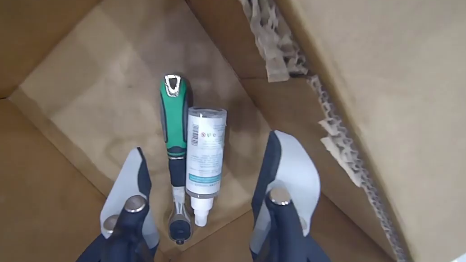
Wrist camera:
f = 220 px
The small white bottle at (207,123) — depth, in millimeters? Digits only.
200
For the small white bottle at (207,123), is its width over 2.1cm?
yes
